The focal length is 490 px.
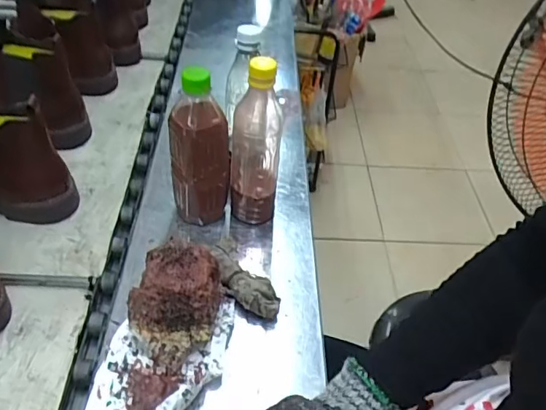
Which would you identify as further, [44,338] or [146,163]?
[146,163]

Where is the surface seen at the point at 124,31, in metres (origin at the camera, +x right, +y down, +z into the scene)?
(-0.284, -0.331, 0.931)

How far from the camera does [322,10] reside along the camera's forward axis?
56.94 inches

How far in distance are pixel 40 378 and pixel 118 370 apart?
0.095 metres

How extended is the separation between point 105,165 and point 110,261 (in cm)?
17.8

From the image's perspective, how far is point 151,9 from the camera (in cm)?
114.0

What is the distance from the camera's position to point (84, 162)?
0.752 meters

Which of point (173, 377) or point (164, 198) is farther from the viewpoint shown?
point (164, 198)

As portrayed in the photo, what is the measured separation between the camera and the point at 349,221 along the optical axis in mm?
1731

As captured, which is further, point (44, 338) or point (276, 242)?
point (276, 242)

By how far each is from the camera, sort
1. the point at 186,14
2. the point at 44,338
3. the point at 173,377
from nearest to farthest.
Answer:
the point at 173,377, the point at 44,338, the point at 186,14

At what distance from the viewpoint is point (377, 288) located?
153.7 cm

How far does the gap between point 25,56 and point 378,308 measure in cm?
120.6

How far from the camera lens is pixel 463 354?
36.7cm

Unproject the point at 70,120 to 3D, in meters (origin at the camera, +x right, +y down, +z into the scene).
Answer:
(-0.309, -0.128, 0.743)

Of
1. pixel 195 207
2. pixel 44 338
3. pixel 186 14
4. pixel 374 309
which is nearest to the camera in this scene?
pixel 44 338

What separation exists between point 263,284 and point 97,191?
12.22 inches

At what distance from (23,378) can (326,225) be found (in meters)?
1.250

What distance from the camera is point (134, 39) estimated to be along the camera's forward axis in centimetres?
95.5

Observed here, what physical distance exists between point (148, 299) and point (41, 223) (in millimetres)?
290

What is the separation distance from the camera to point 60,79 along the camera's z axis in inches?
27.78

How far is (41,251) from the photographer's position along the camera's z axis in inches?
24.54

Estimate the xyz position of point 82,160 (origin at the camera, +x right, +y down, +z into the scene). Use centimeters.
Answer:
(-29.5, -6.8, 75.2)
